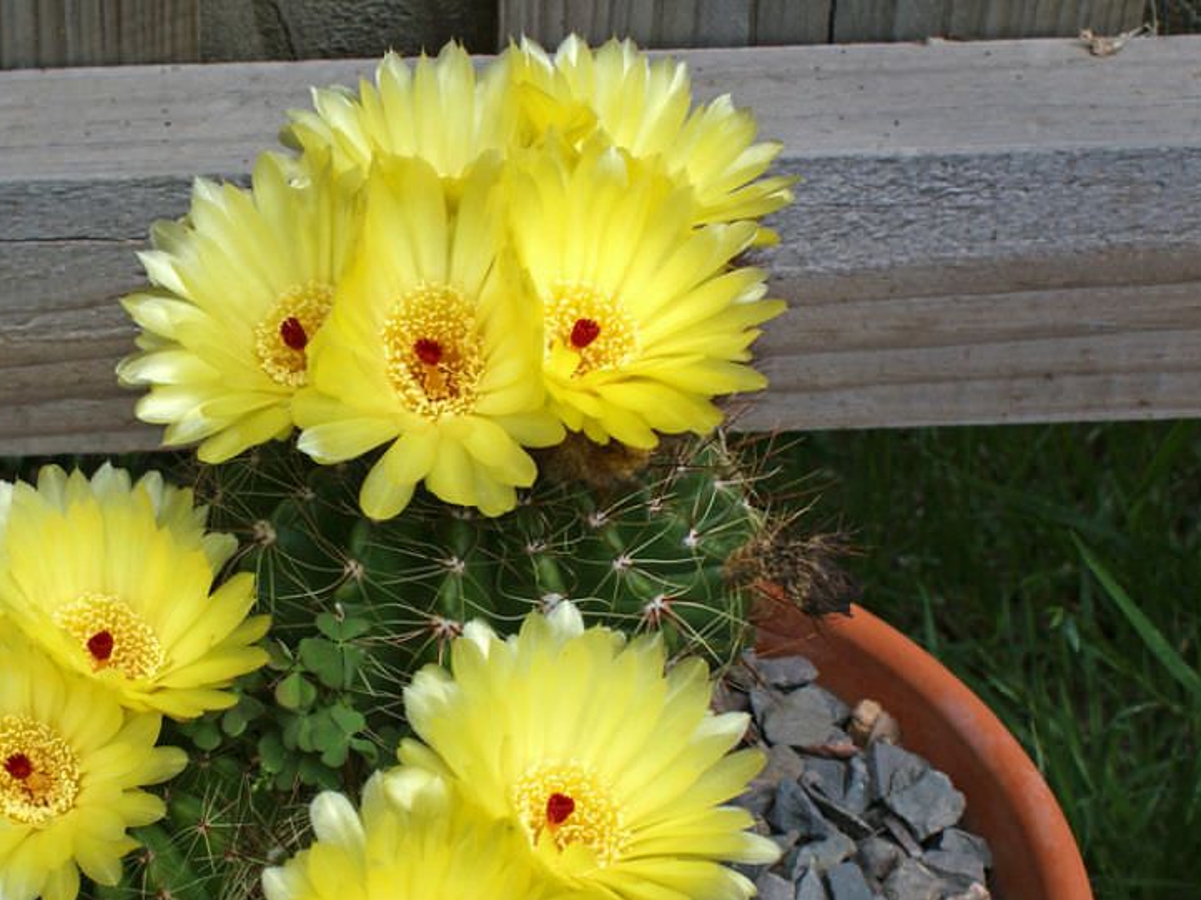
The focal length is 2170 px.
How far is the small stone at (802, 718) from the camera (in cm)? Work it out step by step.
Edges: (761, 716), (840, 716)
True size ~ 2.1 cm
Apparent size = 840 - 761 = 79 px
Depth = focal length * true size / apparent size = 2170 * 2.1 / 79 = 57.7 cm
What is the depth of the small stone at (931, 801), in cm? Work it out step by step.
Edges: (899, 818), (951, 781)
True size ~ 1.7 cm
Apparent size = sqrt((951 - 899)**2 + (818 - 781)**2) = 64 px
Depth = focal length * true size / apparent size = 2170 * 1.7 / 64 = 57.6 cm
